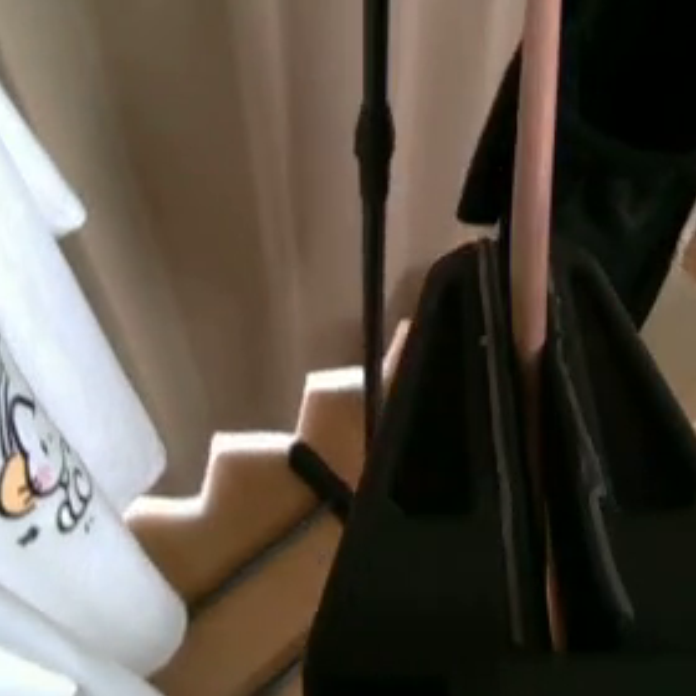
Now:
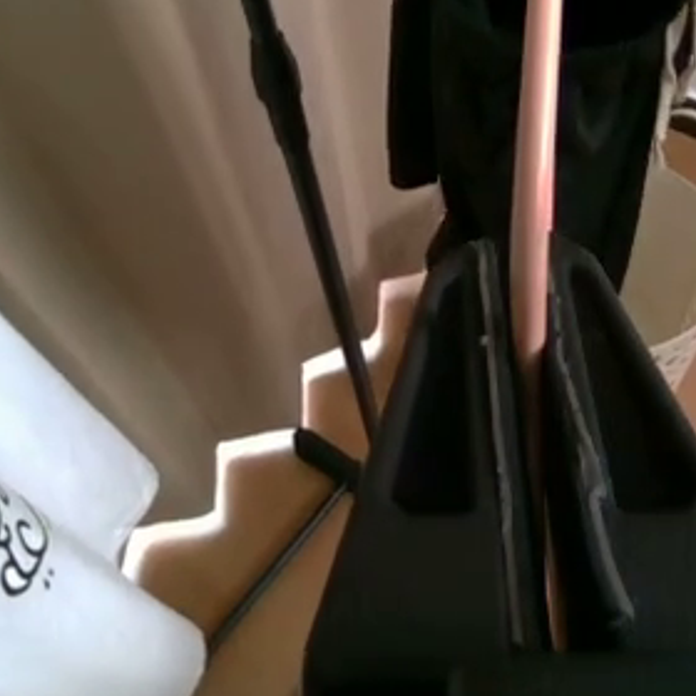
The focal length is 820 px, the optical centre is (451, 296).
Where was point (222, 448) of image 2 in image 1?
[218, 438]
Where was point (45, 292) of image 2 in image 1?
[120, 271]
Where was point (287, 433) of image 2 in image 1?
[282, 439]
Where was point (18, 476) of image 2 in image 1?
[67, 430]
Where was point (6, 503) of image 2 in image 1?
[68, 451]
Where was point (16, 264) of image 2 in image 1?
[98, 240]
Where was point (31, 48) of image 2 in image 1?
[166, 62]
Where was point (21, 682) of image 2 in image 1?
[44, 609]
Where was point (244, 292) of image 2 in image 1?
[282, 305]
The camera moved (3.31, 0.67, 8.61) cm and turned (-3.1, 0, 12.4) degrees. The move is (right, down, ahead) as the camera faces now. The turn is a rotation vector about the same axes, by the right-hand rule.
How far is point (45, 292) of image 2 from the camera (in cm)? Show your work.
In image 1: (120, 271)
Lens distortion: small
Corrected for the turn = (120, 271) rotated by (3.1, 0, -12.4) degrees = (117, 299)
Disparity in x = 117 − 45 = 72 px
Pixels from centre = 117 − 451 = -334 px
Depth = (focal length × move right − pixels from centre × move ahead) ÷ disparity = (820 × 3.31 − (-334) × 8.61) ÷ 72 = (2714.2 − (-2875.74)) ÷ 72 = 5589.94 ÷ 72 = 77.6 cm
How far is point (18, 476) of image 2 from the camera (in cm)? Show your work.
In image 1: (67, 430)
Lens distortion: small
Corrected for the turn = (67, 430) rotated by (3.1, 0, -12.4) degrees = (103, 463)
Disparity in x = 103 − 18 = 85 px
Pixels from centre = 103 − 451 = -348 px
Depth = (focal length × move right − pixels from centre × move ahead) ÷ disparity = (820 × 3.31 − (-348) × 8.61) ÷ 85 = (2714.2 − (-2996.28)) ÷ 85 = 5710.48 ÷ 85 = 67.2 cm
